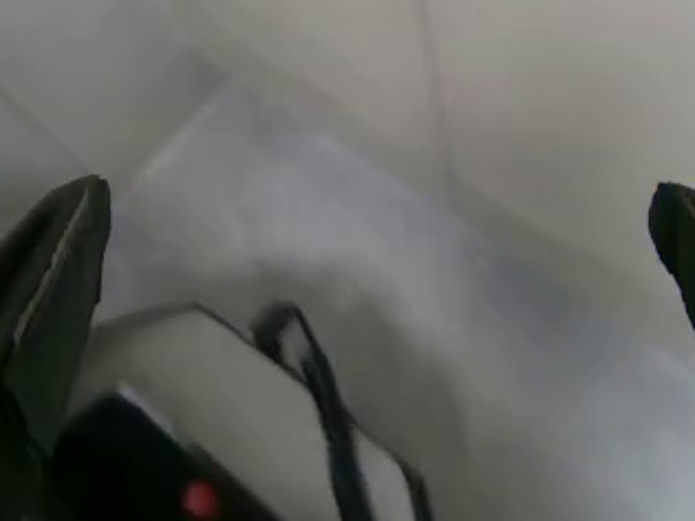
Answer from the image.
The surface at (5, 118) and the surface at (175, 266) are 12 in apart.
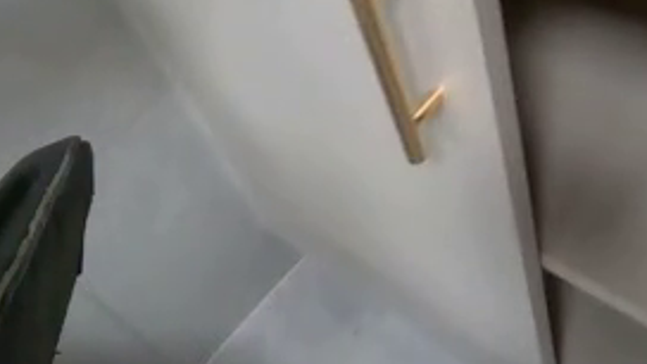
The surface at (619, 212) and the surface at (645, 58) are 6 in apart.
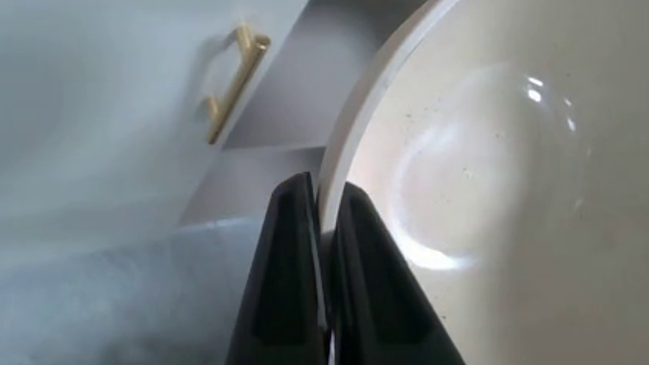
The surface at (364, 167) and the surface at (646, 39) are 3 in apart.
